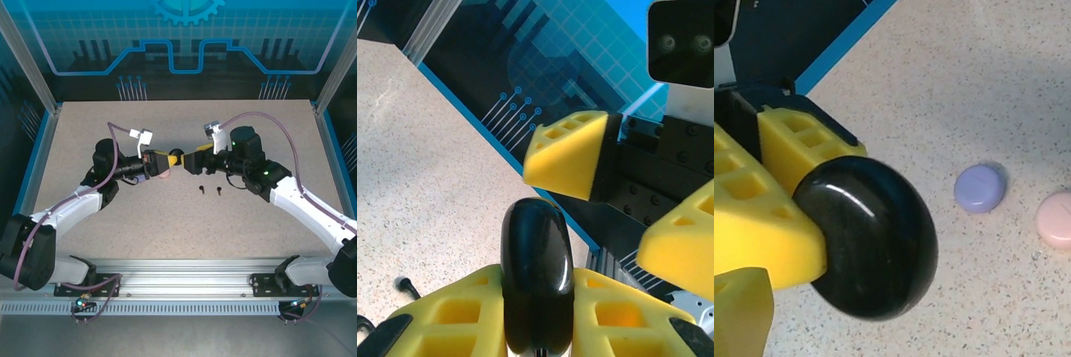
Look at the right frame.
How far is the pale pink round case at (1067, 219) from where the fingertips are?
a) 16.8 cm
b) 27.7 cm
b
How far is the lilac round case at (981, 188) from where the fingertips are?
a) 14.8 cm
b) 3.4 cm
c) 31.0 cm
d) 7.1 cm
c
